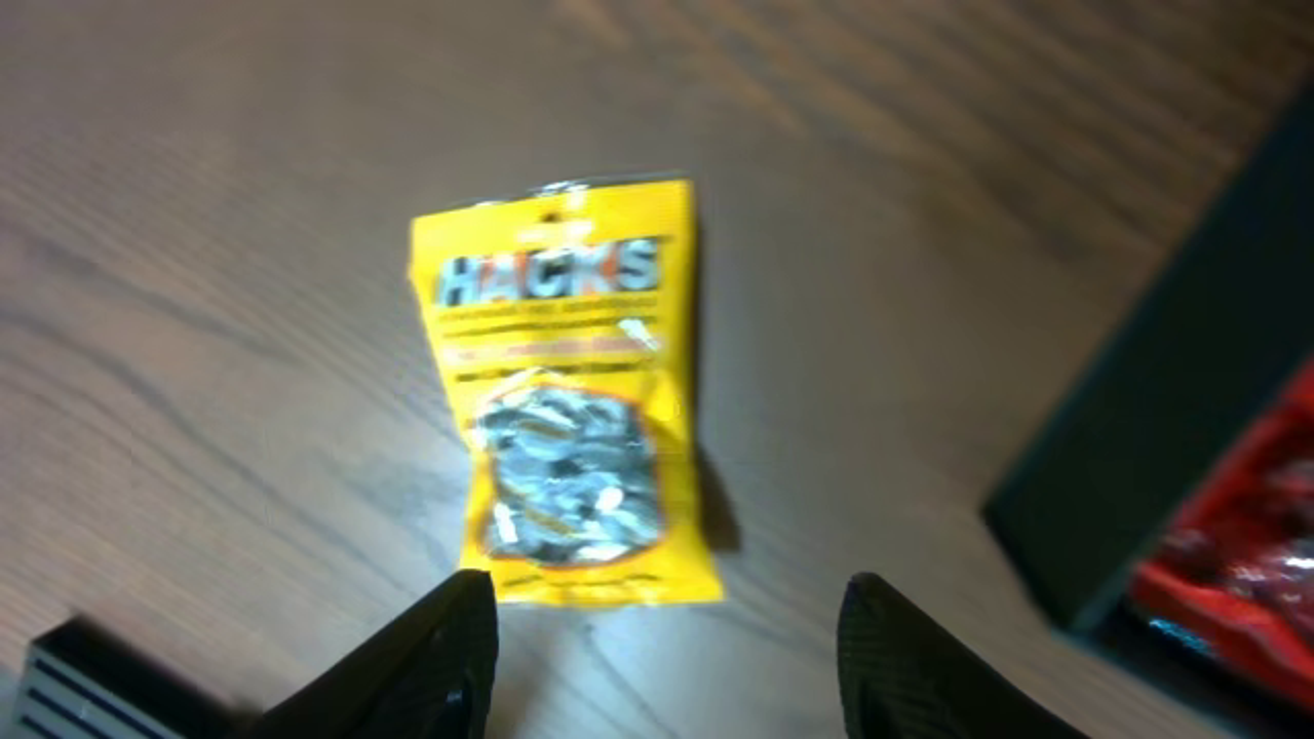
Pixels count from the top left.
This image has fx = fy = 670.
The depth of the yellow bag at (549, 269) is 251 millimetres.
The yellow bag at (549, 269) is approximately 94 millimetres in width.
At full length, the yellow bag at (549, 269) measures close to 165 millimetres.
